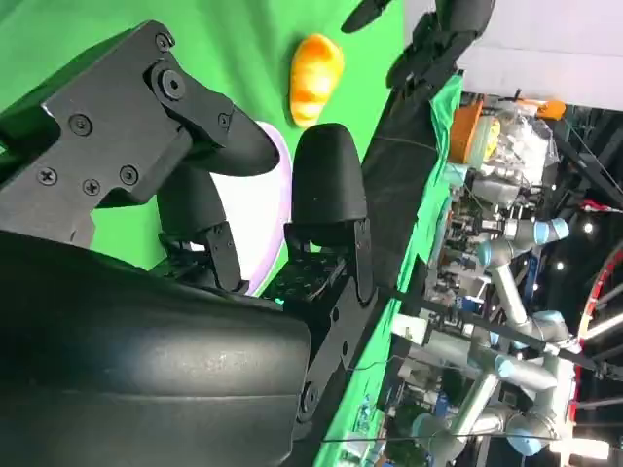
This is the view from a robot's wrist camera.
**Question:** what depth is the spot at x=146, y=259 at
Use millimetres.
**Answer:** The camera sees the spot at x=146, y=259 at a depth of 304 mm.

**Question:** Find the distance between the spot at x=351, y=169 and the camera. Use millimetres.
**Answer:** The depth of the spot at x=351, y=169 is 121 mm.

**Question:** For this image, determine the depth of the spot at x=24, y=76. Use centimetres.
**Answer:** Seen from the camera, the spot at x=24, y=76 lies at a depth of 19.5 cm.

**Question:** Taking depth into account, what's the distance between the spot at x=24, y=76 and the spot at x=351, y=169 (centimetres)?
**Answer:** The straight-line distance between the spot at x=24, y=76 and the spot at x=351, y=169 is 18.7 cm.

